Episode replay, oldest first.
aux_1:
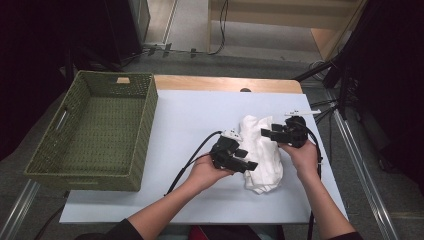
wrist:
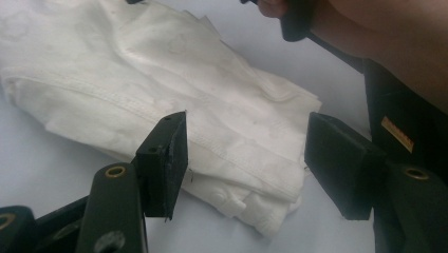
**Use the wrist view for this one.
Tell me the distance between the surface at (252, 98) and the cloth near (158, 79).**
roughly 7.3 cm

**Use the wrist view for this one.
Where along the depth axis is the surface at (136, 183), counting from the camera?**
roughly 6.4 cm

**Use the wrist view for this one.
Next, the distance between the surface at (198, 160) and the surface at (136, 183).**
roughly 8.1 cm

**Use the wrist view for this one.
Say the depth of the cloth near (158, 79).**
roughly 16.0 cm

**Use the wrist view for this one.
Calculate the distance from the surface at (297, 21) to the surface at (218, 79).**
roughly 8.4 cm

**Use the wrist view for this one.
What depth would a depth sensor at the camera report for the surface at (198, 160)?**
roughly 14.5 cm

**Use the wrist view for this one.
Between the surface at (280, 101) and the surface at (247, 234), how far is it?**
roughly 10.5 cm

